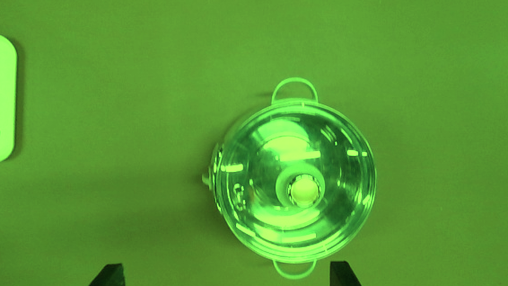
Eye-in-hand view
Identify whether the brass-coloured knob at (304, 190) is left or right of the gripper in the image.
right
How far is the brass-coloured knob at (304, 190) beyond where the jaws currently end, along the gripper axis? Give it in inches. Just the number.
11.6
